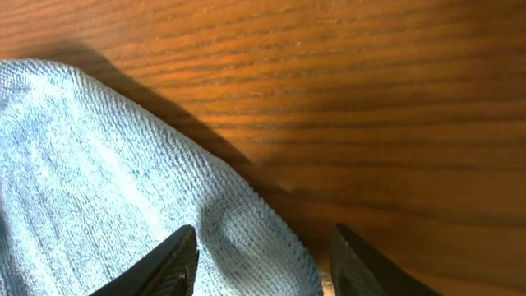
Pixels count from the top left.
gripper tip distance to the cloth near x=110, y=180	81 millimeters
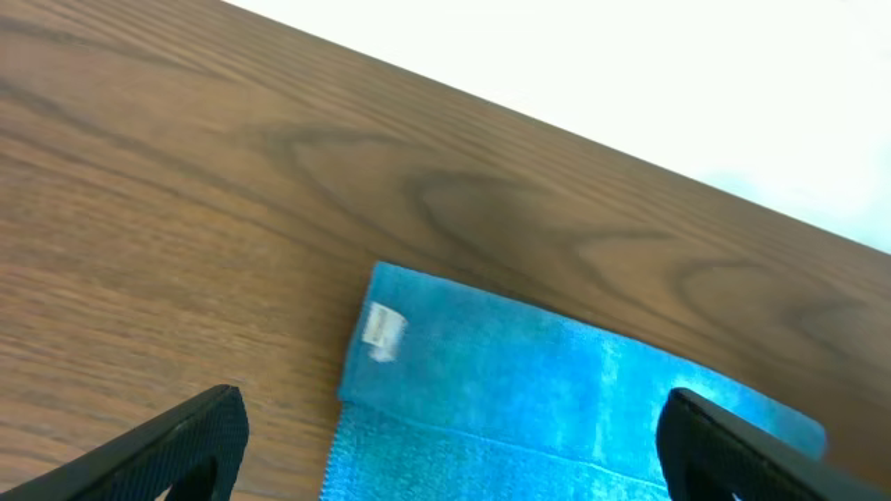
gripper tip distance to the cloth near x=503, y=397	166 millimeters
